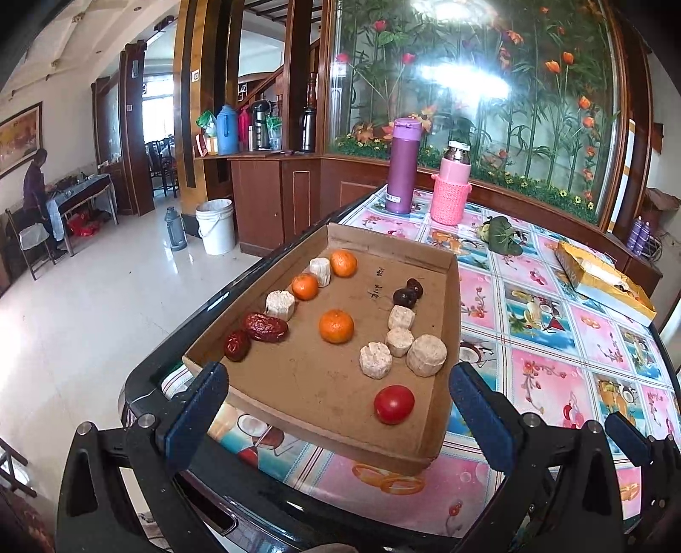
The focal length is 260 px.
| the tomato @ (x=393, y=404) depth (from camera) | 174 mm |
| distance between the surface at (x=221, y=181) and the tomato @ (x=393, y=404) | 2222 mm |
| the surface at (x=221, y=181) rearward offset from the surface at (x=203, y=80) | 597 mm |
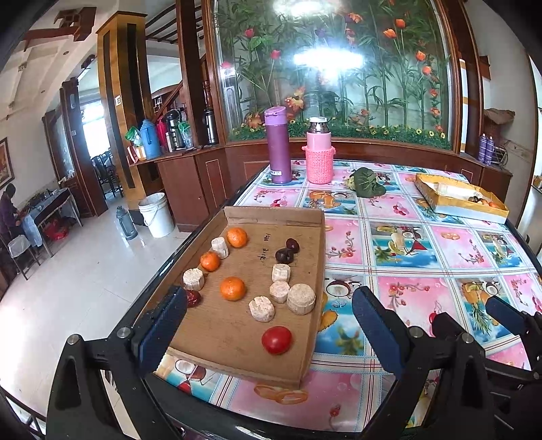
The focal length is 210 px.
| the green leafy vegetable @ (x=367, y=183) depth (from camera) | 479 mm |
| distance between the green leafy vegetable @ (x=367, y=183) and the red tomato @ (x=277, y=339) | 440 mm |
| the pink flask @ (x=319, y=151) rearward offset from the small red fruit @ (x=193, y=298) | 265 mm |
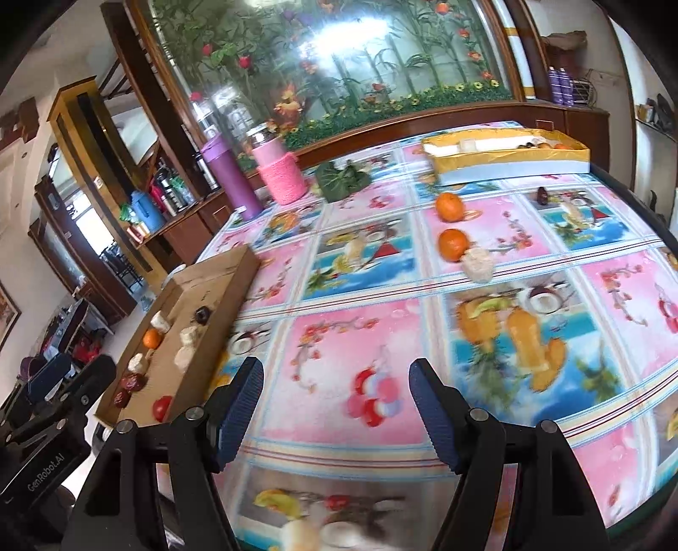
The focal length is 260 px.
| the dark fruit @ (x=543, y=196) depth (from camera) | 224 mm |
| distance between the pale chunk @ (x=478, y=263) and the dark fruit @ (x=543, y=196) | 164 mm |
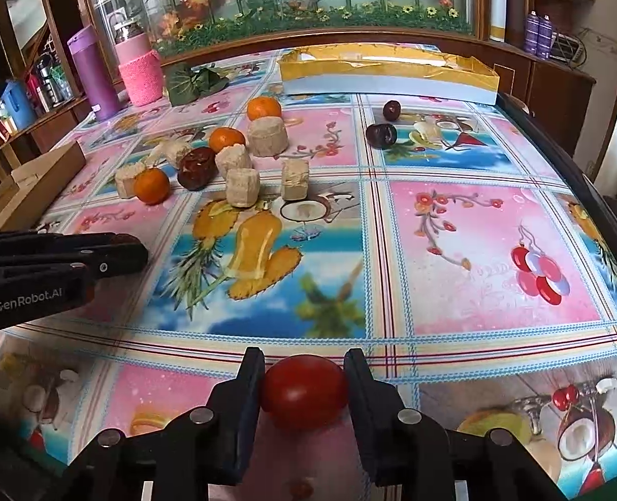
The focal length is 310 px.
| the red tomato @ (x=304, y=399) depth (from camera) | 95 mm |
| distance between the surface at (x=309, y=426) and the red tomato @ (x=304, y=399) | 13 mm |
